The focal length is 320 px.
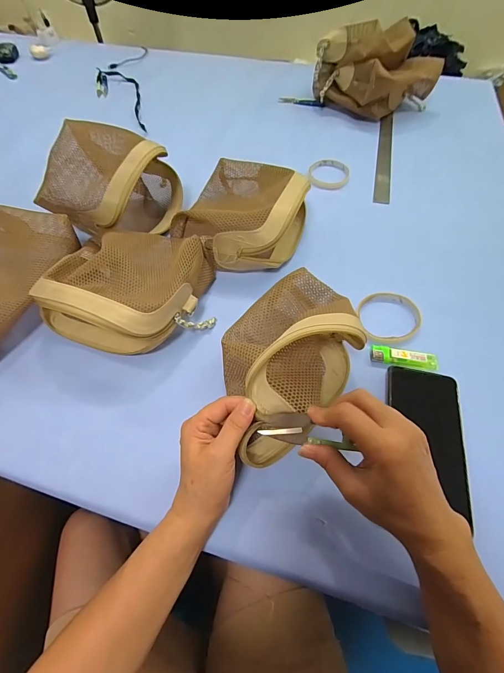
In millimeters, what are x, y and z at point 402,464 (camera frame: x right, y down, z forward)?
(109, 92, 230)

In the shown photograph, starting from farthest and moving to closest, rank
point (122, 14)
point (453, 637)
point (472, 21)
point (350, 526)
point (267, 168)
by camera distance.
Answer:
1. point (122, 14)
2. point (472, 21)
3. point (267, 168)
4. point (350, 526)
5. point (453, 637)

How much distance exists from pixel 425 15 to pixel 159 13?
1.31m

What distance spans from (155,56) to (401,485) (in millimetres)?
1265

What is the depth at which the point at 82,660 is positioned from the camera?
22.8 cm

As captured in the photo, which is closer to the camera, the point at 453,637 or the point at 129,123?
the point at 453,637

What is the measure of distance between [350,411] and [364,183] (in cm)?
53.5

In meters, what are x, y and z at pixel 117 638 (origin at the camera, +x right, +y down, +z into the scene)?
(-0.100, 0.224, 0.236)

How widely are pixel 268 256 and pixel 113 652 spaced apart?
1.517 feet

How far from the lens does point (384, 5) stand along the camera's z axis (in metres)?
1.47

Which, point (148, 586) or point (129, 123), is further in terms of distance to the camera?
point (129, 123)

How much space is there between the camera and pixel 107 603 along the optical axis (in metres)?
0.24

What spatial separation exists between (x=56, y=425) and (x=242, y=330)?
23.5 cm

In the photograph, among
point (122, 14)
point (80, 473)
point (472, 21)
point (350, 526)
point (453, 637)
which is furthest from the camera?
point (122, 14)

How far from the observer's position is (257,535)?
11.93 inches

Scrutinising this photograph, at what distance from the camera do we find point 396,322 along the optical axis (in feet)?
1.41

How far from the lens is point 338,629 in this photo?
498 mm

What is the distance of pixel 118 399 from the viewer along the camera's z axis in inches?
14.77

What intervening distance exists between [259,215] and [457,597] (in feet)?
1.40

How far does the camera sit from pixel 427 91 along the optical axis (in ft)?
2.41

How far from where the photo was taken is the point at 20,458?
1.100 ft

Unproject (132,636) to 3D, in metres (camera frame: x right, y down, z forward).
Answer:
(-0.091, 0.227, 0.241)

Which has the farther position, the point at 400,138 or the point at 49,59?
the point at 49,59
